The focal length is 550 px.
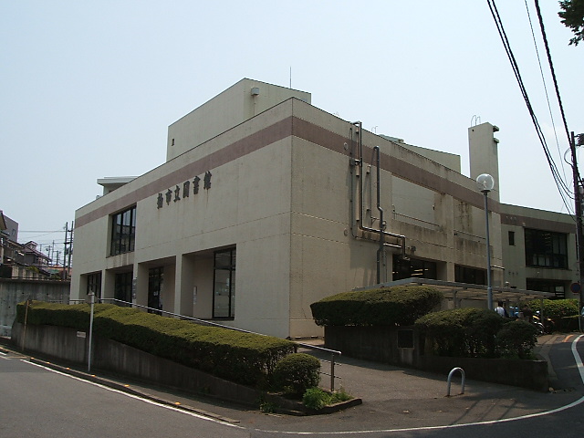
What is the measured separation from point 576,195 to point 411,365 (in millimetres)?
15965

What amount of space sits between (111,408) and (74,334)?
11897 millimetres

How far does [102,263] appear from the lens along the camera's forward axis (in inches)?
1410

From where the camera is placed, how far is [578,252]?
26.9 meters

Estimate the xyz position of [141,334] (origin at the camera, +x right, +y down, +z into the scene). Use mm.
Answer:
(-4443, 3417, 16406)

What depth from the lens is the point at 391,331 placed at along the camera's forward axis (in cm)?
1571

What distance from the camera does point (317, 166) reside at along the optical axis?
21.1 m

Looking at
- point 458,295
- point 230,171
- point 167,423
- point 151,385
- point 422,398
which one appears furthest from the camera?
point 230,171

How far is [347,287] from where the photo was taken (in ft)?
70.2

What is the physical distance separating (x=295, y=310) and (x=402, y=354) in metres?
4.94

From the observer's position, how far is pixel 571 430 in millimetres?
8492

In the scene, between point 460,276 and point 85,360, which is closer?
point 85,360

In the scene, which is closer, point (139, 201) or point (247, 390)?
point (247, 390)

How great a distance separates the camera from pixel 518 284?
3841cm

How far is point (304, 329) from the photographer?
63.9 ft

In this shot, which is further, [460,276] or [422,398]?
[460,276]

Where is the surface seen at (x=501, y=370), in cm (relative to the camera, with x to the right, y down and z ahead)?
(497, 358, 1314)

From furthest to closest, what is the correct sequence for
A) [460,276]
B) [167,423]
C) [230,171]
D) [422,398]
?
[460,276]
[230,171]
[422,398]
[167,423]

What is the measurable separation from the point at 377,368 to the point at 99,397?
7.20m

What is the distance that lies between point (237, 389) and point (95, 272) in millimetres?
27867

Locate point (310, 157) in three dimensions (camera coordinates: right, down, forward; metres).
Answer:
(0.71, -2.33, 20.92)

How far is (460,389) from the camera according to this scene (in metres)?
12.5

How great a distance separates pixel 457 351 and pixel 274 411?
5.81 meters
